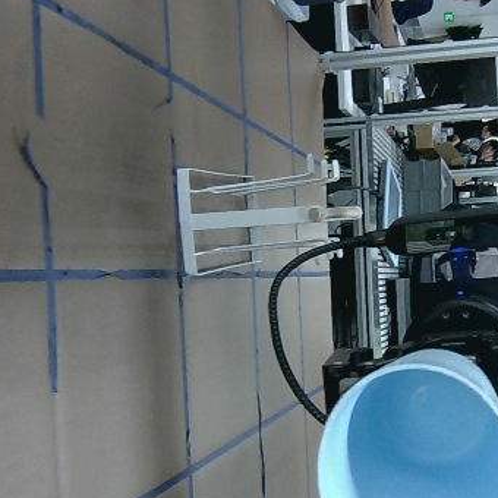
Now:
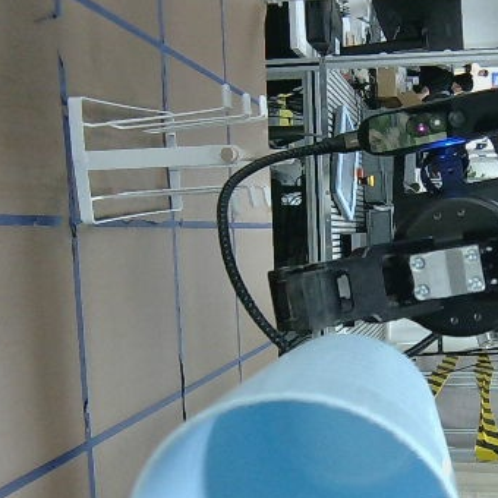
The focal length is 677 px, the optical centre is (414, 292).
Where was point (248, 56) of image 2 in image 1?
[309, 120]
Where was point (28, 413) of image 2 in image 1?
[147, 441]
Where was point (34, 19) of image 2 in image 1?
[153, 105]
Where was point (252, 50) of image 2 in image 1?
[313, 115]
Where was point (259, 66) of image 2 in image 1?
[319, 128]
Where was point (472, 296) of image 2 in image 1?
moved
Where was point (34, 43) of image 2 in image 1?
[153, 125]
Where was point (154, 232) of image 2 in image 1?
[239, 281]
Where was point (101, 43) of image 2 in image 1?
[200, 120]
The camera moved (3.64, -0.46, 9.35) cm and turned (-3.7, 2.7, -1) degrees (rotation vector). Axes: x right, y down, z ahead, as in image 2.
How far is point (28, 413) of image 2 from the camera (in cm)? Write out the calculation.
Same point in image 1: (147, 441)
Lens distortion: small
With the camera's turn undone = (147, 441) rotated by (3.7, -2.7, 1) degrees = (111, 393)
Parallax in x = 111 - 28 = 83 px
Pixels from centre = 111 - 414 = -303 px
Depth = (focal length · move right - pixels from centre · move ahead) / parallax = (677 · 3.64 - (-303) · 9.35) / 83 = (2464.28 - (-2833.05)) / 83 = 5297.33 / 83 = 63.8 cm
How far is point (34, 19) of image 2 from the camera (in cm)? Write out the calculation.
Same point in image 1: (153, 105)
Lens distortion: small
With the camera's turn undone = (153, 105) rotated by (3.7, -2.7, 1) degrees = (114, 48)
Parallax in x = 114 - 34 = 80 px
Pixels from centre = 114 - 414 = -300 px
Depth = (focal length · move right - pixels from centre · move ahead) / parallax = (677 · 3.64 - (-300) · 9.35) / 80 = (2464.28 - (-2805)) / 80 = 5269.28 / 80 = 65.9 cm
